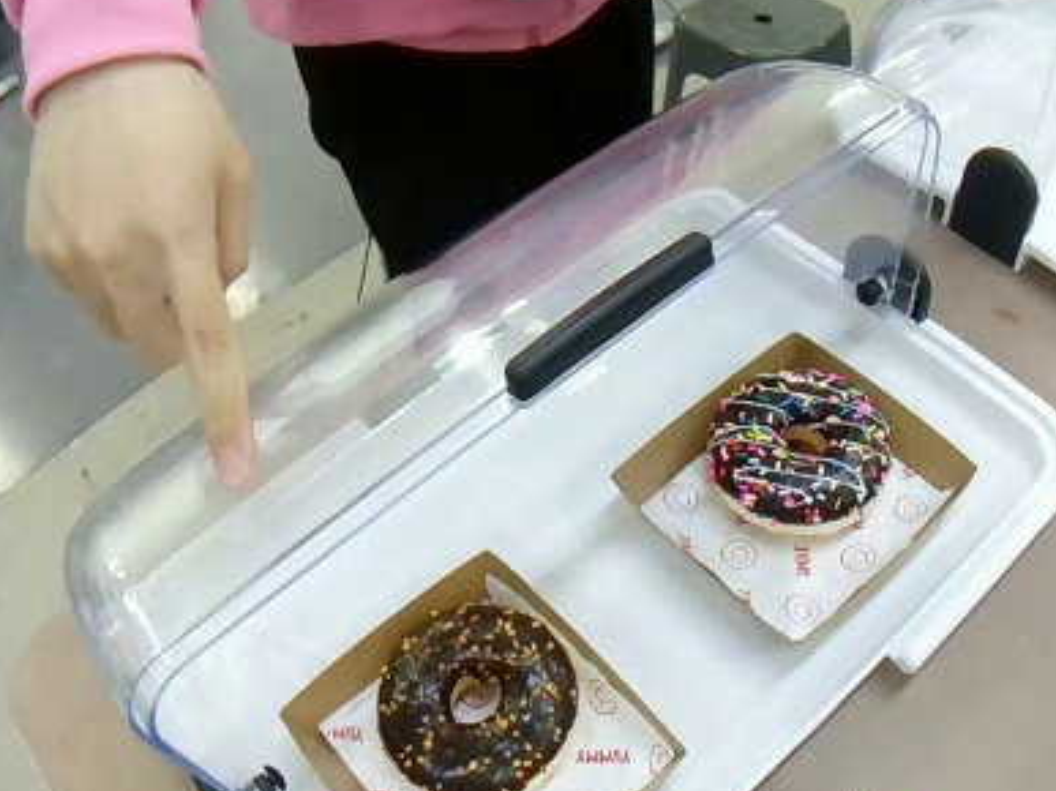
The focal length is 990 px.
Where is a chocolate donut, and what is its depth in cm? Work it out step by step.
Pixel: (478, 642)
Edges: (380, 702), (574, 702)
Size in the image = 574 - 380 = 194 px
Real size ~ 8.9 cm
Depth = focal length * real size / size in the image = 990 * 8.9 / 194 = 45.4 cm
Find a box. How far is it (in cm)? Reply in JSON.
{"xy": [350, 675], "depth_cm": 46.2}
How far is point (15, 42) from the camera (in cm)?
267.2
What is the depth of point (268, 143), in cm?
219.6
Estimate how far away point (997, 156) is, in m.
0.536
